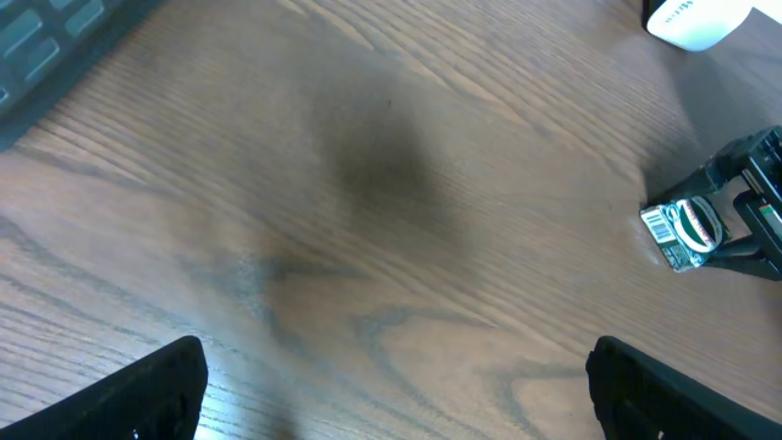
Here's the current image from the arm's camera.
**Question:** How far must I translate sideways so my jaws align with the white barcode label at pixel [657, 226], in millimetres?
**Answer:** right 242 millimetres

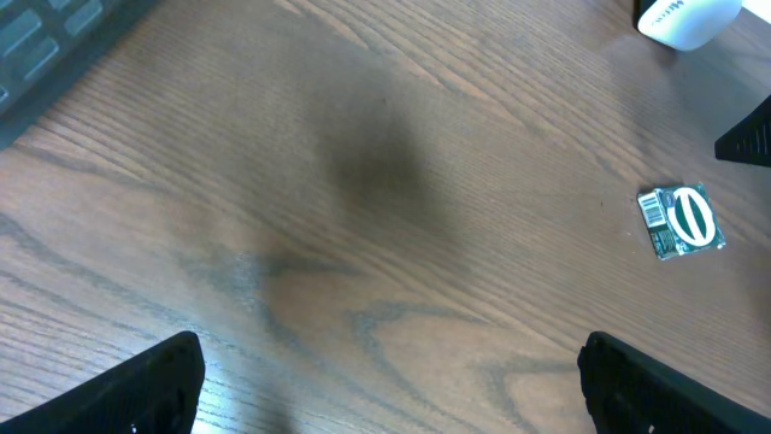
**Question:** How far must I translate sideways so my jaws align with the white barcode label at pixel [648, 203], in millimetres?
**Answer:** right 253 millimetres

